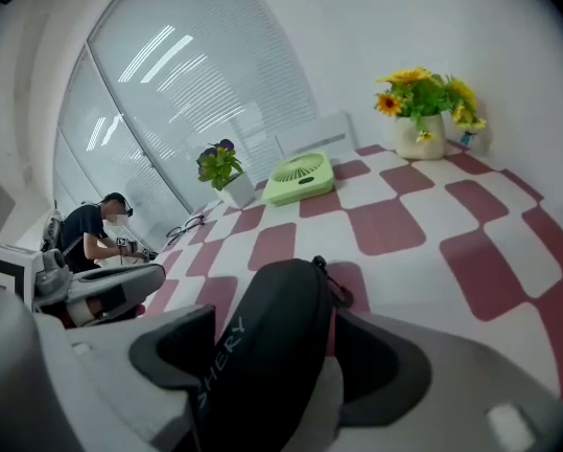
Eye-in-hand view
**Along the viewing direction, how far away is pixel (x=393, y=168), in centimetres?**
23.7

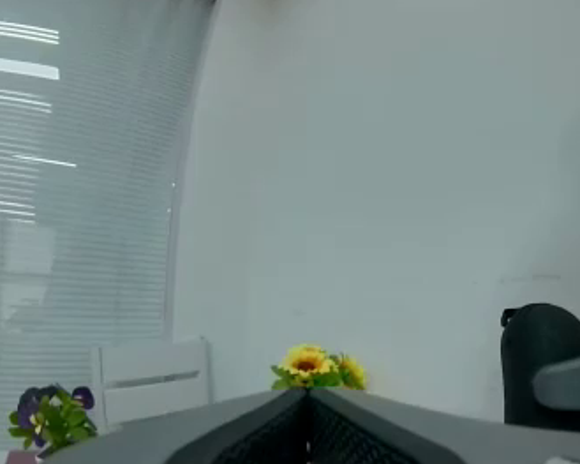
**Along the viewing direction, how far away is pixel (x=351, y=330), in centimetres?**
56.3

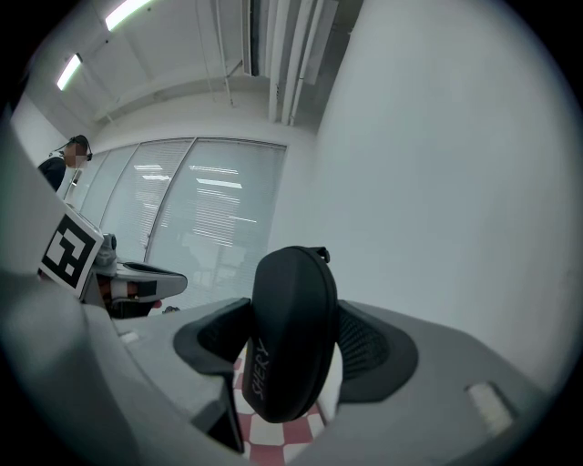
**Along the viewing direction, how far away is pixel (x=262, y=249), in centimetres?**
102.4

